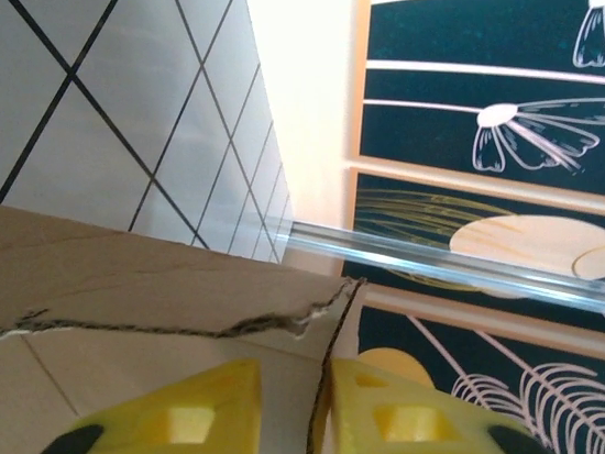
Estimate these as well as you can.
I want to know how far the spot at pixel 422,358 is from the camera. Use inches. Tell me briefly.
The spot at pixel 422,358 has a depth from the camera of 29.6 in.
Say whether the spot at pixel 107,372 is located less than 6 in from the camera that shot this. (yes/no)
yes
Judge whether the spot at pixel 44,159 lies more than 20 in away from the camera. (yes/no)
no
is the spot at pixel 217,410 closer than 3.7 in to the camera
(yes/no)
yes
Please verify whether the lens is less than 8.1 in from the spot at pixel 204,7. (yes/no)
no
